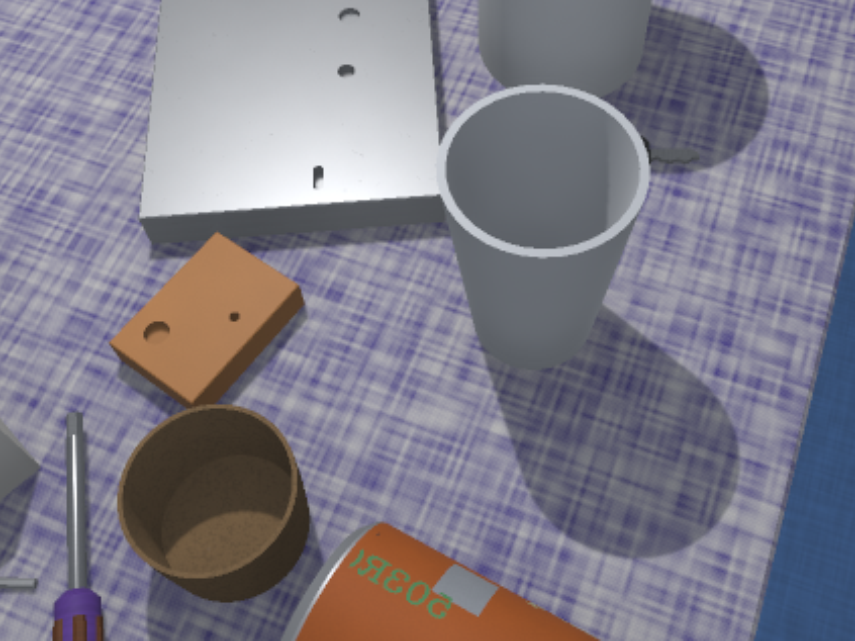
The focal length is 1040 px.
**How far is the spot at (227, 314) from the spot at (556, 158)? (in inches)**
5.5 inches

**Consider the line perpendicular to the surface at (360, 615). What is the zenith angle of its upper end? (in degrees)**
1 deg

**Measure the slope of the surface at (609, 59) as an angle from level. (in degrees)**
90 deg

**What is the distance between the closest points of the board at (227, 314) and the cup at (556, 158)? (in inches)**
2.6 inches

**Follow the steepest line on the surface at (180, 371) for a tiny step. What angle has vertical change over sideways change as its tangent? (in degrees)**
0 deg

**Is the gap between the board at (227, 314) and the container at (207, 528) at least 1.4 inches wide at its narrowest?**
no

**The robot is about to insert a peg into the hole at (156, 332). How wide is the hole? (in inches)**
0.4 inches

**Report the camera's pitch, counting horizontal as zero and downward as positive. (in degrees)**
62 deg

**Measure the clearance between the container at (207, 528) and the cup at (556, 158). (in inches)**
3.2 inches

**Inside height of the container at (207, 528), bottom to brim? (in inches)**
1.5 inches

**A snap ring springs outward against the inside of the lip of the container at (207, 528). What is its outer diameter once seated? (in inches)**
2.2 inches

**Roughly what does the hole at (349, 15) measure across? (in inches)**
0.4 inches

